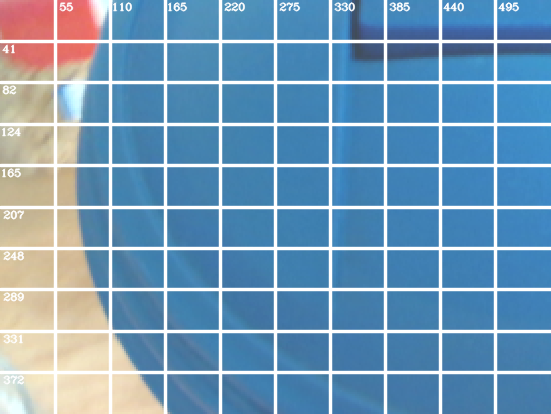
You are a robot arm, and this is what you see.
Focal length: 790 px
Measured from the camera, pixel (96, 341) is 43.7cm away.
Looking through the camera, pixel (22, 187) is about 47.3cm away.
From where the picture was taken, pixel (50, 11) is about 46.8cm away.
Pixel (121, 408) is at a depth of 42.3cm.
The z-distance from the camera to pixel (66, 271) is 45.3cm.
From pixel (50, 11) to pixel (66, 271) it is 15.0cm.
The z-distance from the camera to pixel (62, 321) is 44.2cm.
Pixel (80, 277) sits 45.0cm from the camera.
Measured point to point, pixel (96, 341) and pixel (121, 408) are 4.0cm apart.
